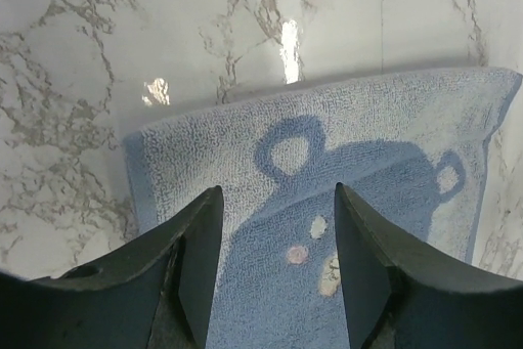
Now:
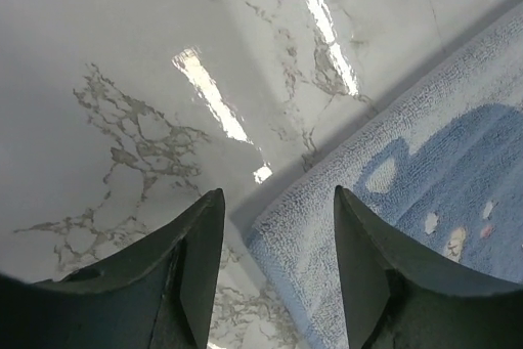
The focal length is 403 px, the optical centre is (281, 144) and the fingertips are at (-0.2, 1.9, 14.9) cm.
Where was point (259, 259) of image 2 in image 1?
[131, 160]
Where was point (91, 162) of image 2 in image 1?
out of view
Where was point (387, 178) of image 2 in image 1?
[296, 160]
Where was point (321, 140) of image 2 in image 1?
[244, 74]
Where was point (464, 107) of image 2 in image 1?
[391, 133]
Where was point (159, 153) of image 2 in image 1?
out of view
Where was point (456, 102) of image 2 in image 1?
[380, 119]
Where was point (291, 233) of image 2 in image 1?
[173, 151]
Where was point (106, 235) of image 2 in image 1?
out of view
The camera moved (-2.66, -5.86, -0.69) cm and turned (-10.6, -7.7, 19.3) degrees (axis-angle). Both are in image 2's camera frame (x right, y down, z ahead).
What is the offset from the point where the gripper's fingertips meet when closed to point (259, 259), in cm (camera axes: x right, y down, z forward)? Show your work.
In image 1: (131, 160)
Lens distortion: small
Corrected for the turn = (131, 160) rotated by (10.6, 7.7, -19.3) degrees = (190, 125)
Shift in y = 125 - 259 = -134 px
Pixels from centre = 125 - 144 = -19 px
Depth = (focal length × move down - pixels from centre × move ahead) / shift = (403 × (-5.86) - (-19) × (-0.69)) / (-134) = (-2361.58 - 13.11) / (-134) = -2374.69 / (-134) = 17.7 cm
Right of the camera = (x - centre x) × depth / focal length = (259 - 281) × 17.7 / 403 = -1.0 cm
Down from the camera = (y - centre y) × depth / focal length = (259 - 144) × 17.7 / 403 = 5.1 cm
From the fingertips = (right, down, depth) - fingertips = (-1.0, 5.1, 17.7) - (-0.2, 1.9, 14.9) = (-0.8, 3.2, 2.8) cm
Between the fingers? no
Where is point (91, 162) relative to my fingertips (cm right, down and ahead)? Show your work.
In image 1: out of view, so can't triangulate
Depth ≈ 13.1 cm
Right of the camera = (x - centre x) × depth / focal length = (91 - 281) × 13.1 / 403 = -6.2 cm
Down from the camera = (y - centre y) × depth / focal length = (162 - 144) × 13.1 / 403 = 0.6 cm
From the fingertips = (right, down, depth) - fingertips = (-6.2, 0.6, 13.1) - (-0.2, 1.9, 14.9) = (-6.0, -1.3, -1.8) cm
Between the fingers? no
